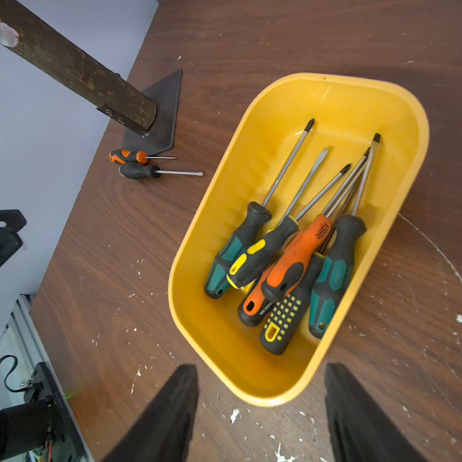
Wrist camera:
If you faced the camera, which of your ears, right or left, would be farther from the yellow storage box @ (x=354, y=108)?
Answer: right
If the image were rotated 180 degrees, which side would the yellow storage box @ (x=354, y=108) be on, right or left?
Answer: left
